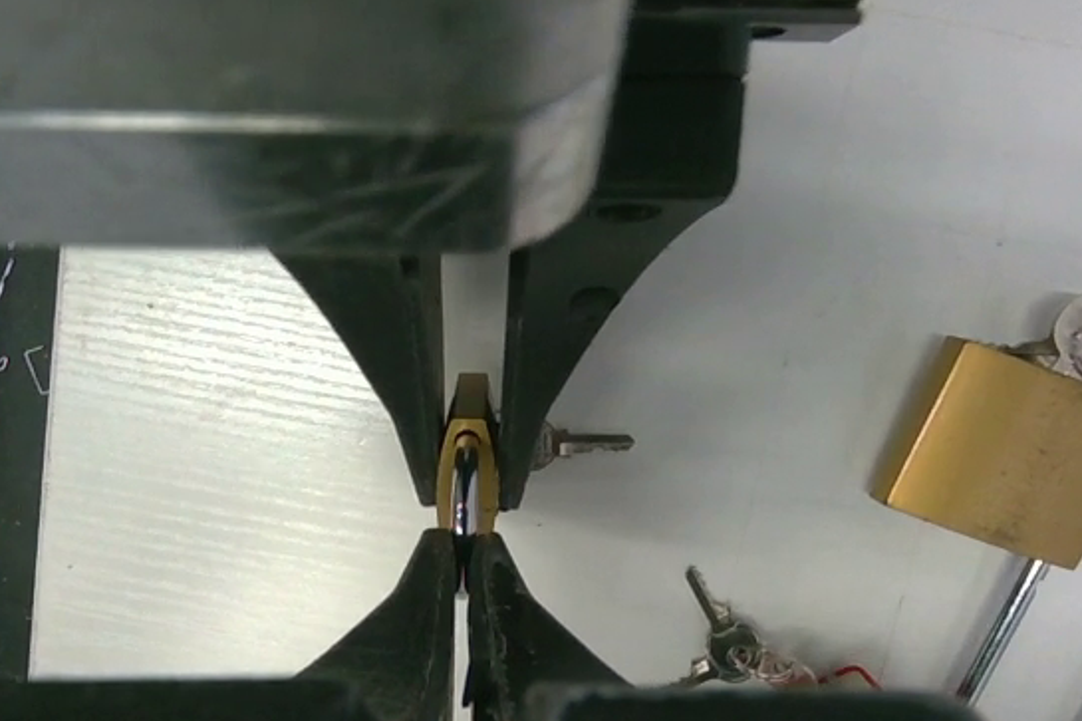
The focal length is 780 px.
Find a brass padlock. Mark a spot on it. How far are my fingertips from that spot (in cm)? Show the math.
Where the fingertips would meet: pixel (466, 551), depth ≈ 14.9 cm
Brass padlock: pixel (989, 453), depth ≈ 19.0 cm
Forward = object depth - fingertip depth = 19.0 - 14.9 = 4.1 cm
Right of the fingertips ≈ 12.9 cm
Down from the fingertips ≈ -1.9 cm
Total distance = sqrt(forward^2 + right^2 + down^2) = sqrt(4.1^2 + 12.9^2 + (-1.9)^2) = 13.7 cm
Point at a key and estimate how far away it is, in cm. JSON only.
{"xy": [556, 443], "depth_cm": 20.5}
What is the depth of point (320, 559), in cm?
21.3
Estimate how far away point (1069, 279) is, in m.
0.20
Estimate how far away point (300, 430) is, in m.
0.21
